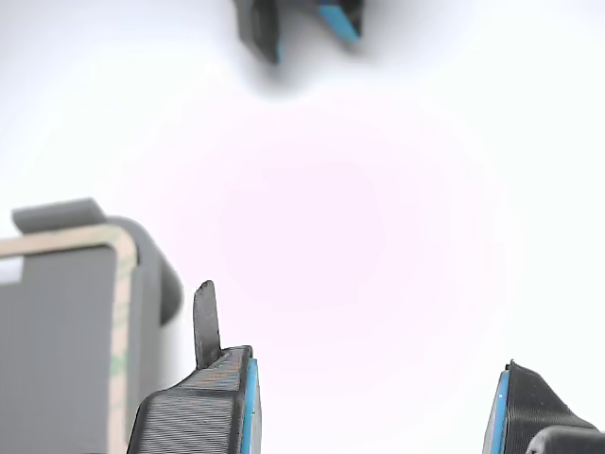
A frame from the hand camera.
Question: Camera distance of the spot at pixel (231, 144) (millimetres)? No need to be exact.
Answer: 416 millimetres

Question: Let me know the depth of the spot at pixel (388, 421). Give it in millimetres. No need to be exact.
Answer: 327 millimetres

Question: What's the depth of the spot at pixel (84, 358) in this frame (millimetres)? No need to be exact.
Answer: 302 millimetres

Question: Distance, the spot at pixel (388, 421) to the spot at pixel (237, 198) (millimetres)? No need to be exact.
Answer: 163 millimetres

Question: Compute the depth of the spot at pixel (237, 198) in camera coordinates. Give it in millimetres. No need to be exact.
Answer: 397 millimetres

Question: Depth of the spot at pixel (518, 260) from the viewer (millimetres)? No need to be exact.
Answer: 360 millimetres

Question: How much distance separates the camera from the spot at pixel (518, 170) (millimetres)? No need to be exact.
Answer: 386 millimetres

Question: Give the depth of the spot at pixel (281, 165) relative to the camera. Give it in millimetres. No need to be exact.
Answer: 404 millimetres

